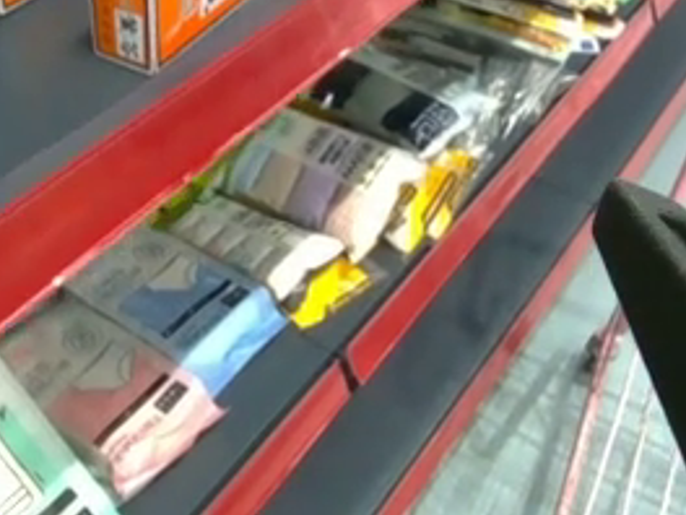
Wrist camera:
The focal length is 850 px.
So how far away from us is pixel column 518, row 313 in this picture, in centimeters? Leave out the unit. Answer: 140.3
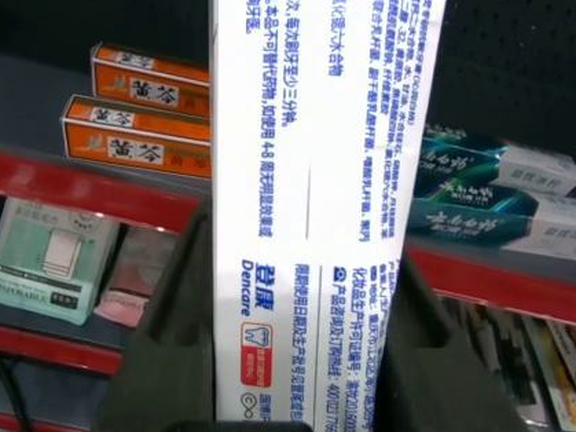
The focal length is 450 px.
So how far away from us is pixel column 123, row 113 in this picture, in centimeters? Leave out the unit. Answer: 38.5
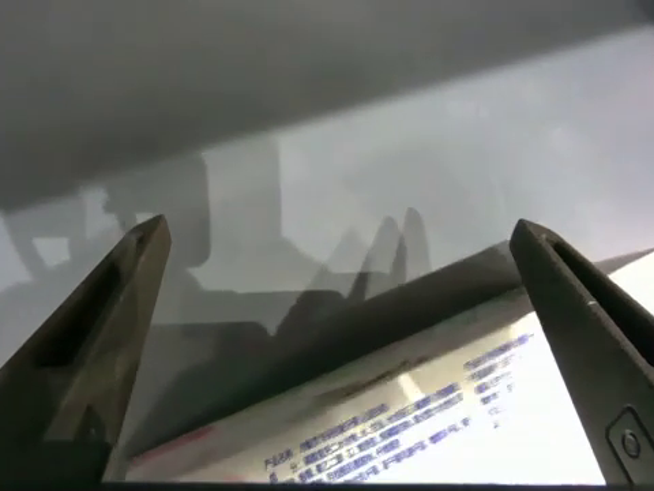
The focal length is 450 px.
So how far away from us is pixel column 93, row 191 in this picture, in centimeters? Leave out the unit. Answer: 15.7
